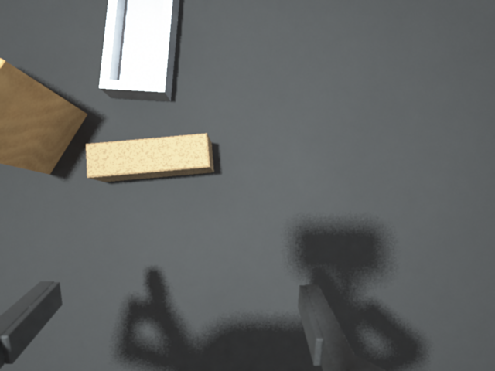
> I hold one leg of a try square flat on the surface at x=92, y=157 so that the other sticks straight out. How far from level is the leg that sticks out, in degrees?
90
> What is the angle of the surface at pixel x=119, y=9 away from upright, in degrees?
2
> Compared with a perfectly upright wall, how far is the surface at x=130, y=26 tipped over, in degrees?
90
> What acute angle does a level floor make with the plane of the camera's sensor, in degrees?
5
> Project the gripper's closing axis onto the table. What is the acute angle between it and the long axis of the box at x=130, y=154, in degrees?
6
